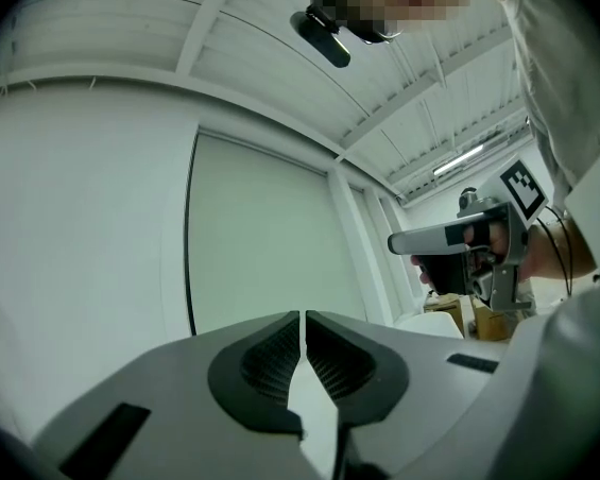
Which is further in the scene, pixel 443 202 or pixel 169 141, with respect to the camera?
pixel 443 202

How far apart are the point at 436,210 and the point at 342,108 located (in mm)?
4265

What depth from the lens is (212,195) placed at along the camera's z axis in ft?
3.182

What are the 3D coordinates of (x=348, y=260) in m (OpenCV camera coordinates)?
(0.542, 0.232, 1.731)

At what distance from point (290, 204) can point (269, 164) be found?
0.466 meters

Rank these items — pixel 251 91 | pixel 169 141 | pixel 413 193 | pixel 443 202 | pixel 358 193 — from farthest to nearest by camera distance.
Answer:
pixel 413 193, pixel 443 202, pixel 358 193, pixel 251 91, pixel 169 141

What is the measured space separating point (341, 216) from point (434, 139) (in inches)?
99.96

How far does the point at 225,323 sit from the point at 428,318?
2.017m

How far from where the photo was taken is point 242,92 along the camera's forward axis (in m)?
1.089

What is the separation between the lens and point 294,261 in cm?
122.6

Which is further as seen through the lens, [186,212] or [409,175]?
[409,175]

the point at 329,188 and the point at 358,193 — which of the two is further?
the point at 358,193

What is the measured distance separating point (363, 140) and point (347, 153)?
27.4 cm

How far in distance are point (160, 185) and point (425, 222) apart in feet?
18.392

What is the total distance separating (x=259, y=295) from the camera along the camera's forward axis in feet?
3.100

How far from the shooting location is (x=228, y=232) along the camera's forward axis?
3.163ft

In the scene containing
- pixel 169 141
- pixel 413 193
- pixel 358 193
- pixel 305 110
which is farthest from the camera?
pixel 413 193

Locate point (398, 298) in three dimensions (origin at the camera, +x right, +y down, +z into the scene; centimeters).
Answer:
(160.3, 96.9, 229.0)

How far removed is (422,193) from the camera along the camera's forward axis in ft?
12.674

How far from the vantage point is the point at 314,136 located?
1610 millimetres

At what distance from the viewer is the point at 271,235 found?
1.170 m

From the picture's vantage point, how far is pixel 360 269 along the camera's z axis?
1.729 m

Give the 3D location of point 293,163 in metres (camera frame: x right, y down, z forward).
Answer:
(-0.075, -0.883, 1.730)
